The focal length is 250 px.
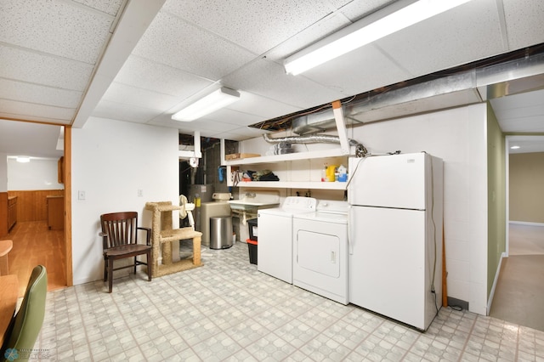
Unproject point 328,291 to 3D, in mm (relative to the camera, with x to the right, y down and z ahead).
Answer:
(648, 1272, 2875)

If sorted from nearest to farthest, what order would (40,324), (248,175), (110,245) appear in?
1. (40,324)
2. (110,245)
3. (248,175)

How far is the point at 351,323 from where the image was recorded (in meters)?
2.39

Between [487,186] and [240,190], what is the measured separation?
4122 millimetres

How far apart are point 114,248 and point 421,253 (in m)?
3.56

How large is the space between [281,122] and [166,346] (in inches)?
126

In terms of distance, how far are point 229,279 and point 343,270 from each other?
5.21ft

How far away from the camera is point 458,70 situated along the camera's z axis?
2.18m

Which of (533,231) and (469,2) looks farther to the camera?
(533,231)

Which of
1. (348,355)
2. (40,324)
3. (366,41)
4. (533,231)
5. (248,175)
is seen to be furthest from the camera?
(533,231)

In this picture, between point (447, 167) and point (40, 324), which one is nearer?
point (40, 324)

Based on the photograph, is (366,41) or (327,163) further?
(327,163)

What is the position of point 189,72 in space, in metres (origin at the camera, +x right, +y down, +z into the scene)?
(-0.68, -0.89, 2.07)

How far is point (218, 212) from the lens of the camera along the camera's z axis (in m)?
5.20

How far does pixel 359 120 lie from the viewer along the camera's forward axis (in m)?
3.18

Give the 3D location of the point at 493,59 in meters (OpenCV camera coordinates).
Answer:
(1.78, -0.98, 2.01)

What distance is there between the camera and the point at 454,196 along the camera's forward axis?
271 centimetres

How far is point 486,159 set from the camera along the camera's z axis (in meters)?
2.51

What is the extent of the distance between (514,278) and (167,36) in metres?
5.06

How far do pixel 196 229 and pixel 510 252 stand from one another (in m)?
6.29

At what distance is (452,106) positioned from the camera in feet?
8.74

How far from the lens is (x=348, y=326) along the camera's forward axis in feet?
7.64

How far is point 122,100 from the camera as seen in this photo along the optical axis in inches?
108
